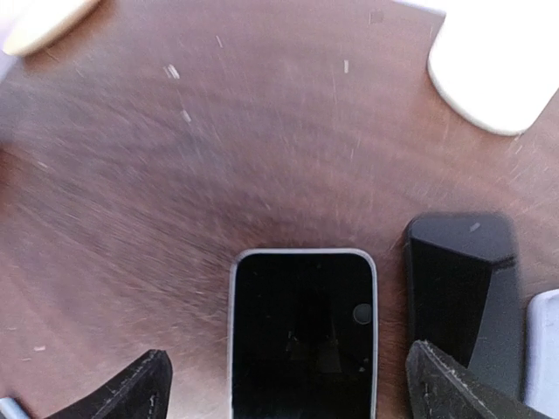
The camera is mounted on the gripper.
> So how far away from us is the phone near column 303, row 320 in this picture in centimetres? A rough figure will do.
Looks like 14cm.
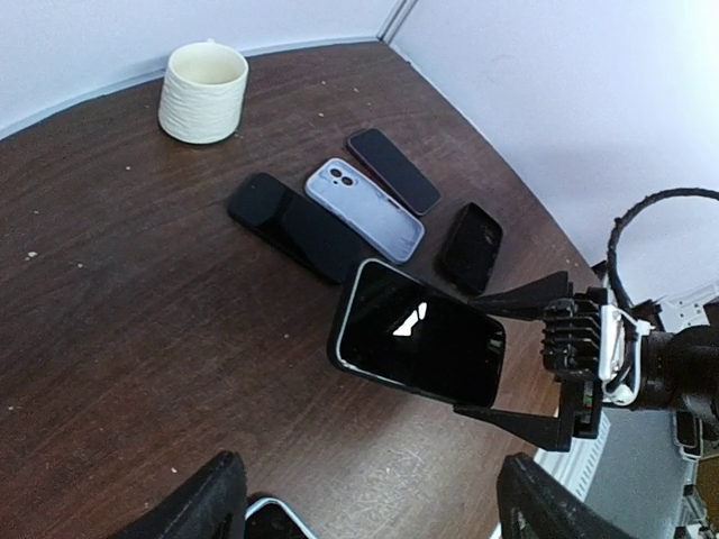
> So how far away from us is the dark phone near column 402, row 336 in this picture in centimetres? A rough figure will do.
Looks like 23cm.
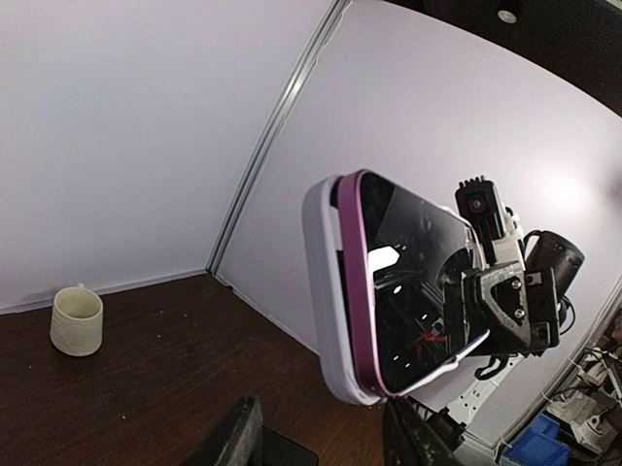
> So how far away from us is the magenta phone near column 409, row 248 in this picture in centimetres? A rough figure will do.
Looks like 11cm.
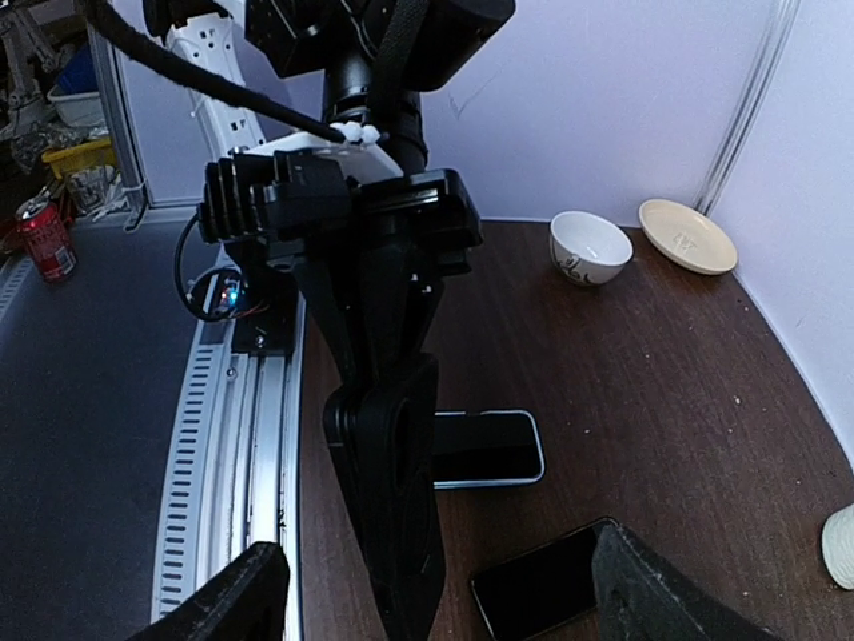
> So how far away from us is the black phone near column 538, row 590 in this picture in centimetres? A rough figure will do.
Looks like 32cm.
